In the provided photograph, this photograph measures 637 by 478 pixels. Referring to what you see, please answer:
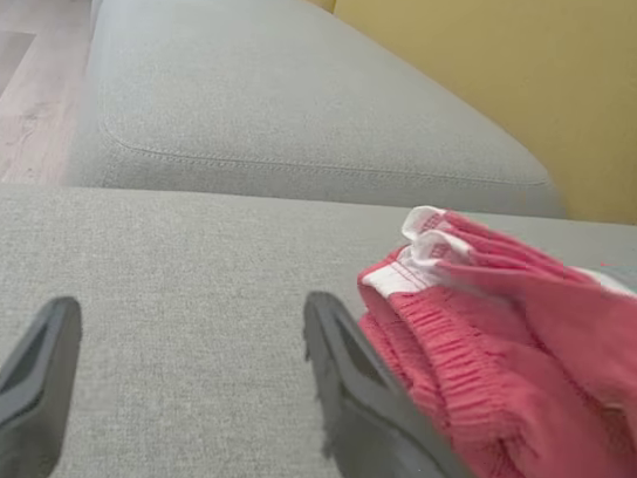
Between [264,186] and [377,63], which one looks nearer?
[264,186]

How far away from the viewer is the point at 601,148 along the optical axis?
0.752 m

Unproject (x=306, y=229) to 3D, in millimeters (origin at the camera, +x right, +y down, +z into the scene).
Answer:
(-9, -7, 394)

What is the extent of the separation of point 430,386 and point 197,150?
0.431 metres

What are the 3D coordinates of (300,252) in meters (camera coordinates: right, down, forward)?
(-0.012, 0.008, 0.356)

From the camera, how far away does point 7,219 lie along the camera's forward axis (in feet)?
1.063

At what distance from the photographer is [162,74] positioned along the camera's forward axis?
687 mm

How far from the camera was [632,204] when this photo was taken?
72.6 cm

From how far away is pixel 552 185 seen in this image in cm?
76.3

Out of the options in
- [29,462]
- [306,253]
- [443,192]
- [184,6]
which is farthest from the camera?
[184,6]

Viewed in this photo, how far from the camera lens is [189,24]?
921 mm

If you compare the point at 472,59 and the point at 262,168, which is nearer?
the point at 262,168

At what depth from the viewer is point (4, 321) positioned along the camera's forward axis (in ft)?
0.786

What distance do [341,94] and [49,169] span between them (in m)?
0.743

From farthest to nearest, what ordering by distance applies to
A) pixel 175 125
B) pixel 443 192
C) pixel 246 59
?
pixel 246 59, pixel 443 192, pixel 175 125

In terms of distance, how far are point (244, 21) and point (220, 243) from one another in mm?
768

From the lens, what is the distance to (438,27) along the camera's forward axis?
3.601ft

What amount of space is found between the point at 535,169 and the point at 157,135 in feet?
1.489

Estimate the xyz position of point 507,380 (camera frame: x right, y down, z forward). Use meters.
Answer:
(0.058, 0.044, 0.193)

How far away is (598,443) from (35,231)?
288 millimetres

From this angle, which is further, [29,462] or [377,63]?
[377,63]

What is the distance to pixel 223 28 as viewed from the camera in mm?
929

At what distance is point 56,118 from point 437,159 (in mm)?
1113
